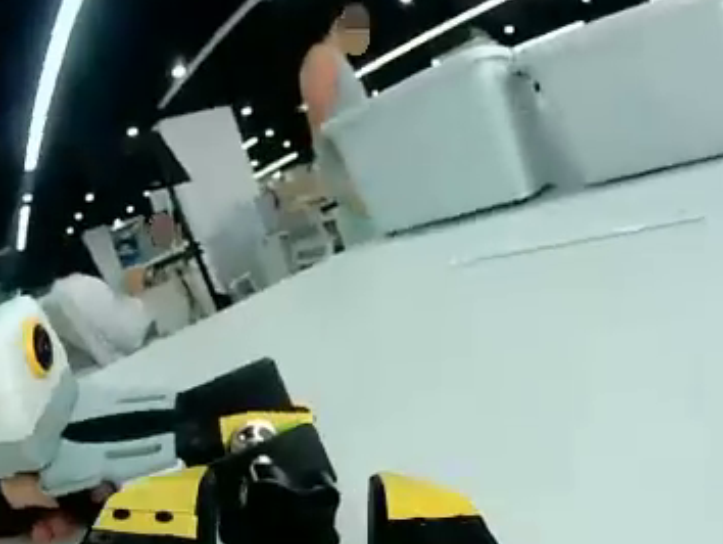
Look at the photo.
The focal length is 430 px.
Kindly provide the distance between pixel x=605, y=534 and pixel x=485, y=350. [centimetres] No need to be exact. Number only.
16
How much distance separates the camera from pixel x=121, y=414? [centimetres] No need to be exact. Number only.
19
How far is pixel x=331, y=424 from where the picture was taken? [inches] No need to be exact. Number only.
9
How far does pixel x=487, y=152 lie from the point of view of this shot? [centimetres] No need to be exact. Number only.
72
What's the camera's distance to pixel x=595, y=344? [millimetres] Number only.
205
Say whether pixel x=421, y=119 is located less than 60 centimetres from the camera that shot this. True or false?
false
